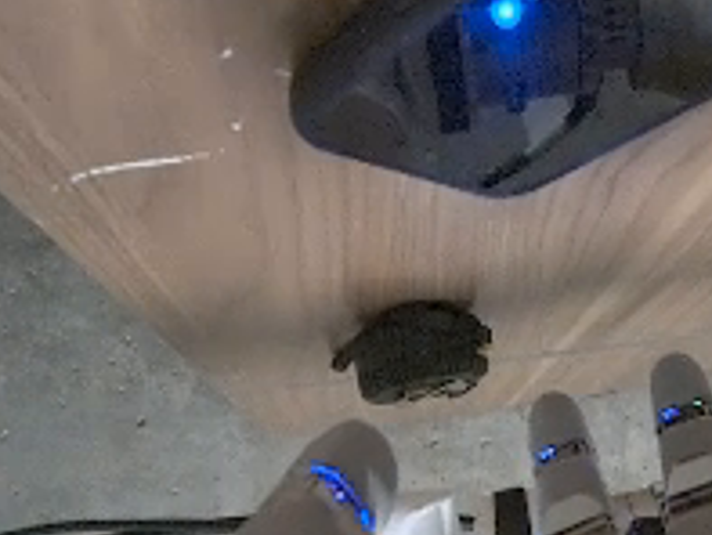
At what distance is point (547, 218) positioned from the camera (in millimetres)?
294

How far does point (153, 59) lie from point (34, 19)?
0.89 inches

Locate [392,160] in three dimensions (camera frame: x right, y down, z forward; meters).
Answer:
(0.011, -0.024, 0.209)

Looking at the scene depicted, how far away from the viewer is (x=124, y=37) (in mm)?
185

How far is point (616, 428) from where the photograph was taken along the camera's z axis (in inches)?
33.12

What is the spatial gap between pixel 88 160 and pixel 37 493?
0.61 meters

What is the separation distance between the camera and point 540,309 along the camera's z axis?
41.4 centimetres

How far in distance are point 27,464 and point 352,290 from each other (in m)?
0.53

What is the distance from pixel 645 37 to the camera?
16.6 centimetres

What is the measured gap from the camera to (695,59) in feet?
0.57

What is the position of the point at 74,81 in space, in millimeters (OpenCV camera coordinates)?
(-57, -35, 200)

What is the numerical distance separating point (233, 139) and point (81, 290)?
0.63 meters

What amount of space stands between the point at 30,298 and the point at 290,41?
2.257ft

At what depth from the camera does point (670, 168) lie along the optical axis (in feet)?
0.85

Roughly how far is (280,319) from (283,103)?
0.19 metres

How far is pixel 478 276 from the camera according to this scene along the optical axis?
0.35m

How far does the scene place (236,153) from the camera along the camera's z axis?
0.772 ft

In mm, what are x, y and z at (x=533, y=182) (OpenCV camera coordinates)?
(51, -22, 226)

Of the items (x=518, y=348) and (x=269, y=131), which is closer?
(x=269, y=131)
